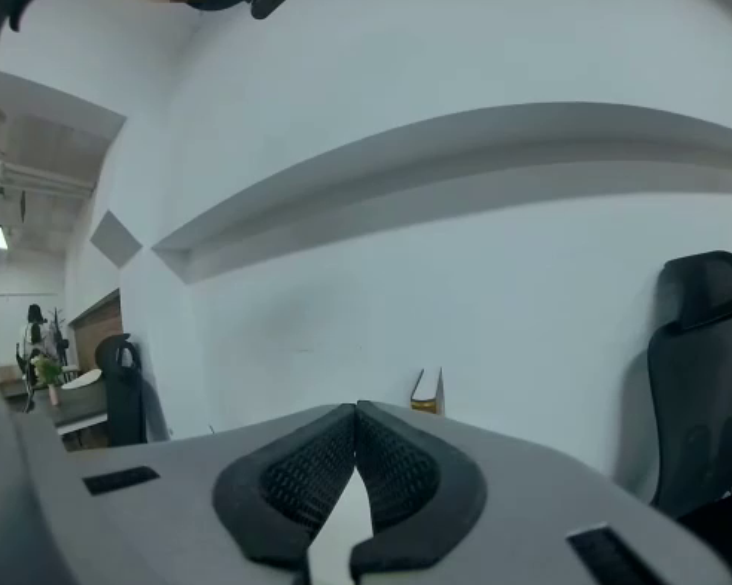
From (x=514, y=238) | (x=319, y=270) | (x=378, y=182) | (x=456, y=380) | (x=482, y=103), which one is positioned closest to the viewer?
(x=482, y=103)

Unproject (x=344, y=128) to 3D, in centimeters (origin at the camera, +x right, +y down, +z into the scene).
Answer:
(-4.3, -33.7, 40.1)

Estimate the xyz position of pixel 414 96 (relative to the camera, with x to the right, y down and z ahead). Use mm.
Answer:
(97, -387, 354)

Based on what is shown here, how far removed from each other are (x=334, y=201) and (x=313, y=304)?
29.0cm

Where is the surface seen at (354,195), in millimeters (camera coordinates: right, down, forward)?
(-29, -258, 569)

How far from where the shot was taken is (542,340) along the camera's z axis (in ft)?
1.407

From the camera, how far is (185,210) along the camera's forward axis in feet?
1.898

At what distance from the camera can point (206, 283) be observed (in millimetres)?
773

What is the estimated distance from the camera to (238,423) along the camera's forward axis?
0.731m

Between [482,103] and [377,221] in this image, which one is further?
[377,221]

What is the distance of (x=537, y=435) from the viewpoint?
16.62 inches

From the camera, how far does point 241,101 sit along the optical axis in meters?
0.510

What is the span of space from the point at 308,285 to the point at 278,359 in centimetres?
25.6

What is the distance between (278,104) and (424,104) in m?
0.378

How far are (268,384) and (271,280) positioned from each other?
1.116 ft

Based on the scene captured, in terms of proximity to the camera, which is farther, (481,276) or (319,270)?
(319,270)

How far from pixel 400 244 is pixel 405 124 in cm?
26.4

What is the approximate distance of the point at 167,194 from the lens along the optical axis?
24.81 inches

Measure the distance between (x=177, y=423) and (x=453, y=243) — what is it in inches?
44.75

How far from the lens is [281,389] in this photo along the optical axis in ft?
2.139

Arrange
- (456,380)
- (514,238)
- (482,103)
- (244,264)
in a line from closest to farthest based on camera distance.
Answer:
(482,103) → (514,238) → (456,380) → (244,264)

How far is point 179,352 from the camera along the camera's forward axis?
72.9 centimetres

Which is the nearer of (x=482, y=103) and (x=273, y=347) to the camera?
(x=482, y=103)
